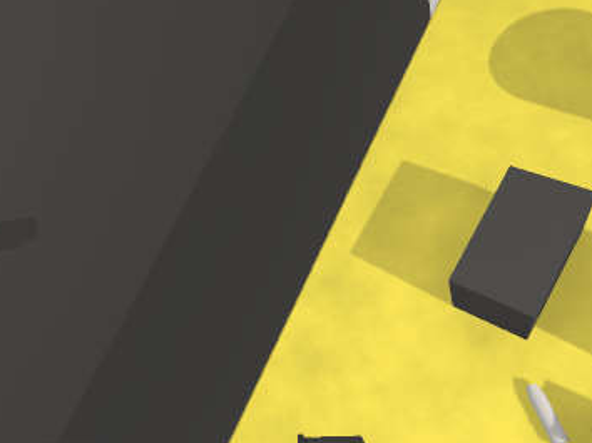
Straight-line distance, the point at (4, 96) to the plug at (549, 420): 18.9 in.
Measured from the camera, the farther of the plug at (549, 420) and the point at (373, 76) is the point at (373, 76).
The estimated depth of the point at (4, 96) from the camera is 18.3 in.
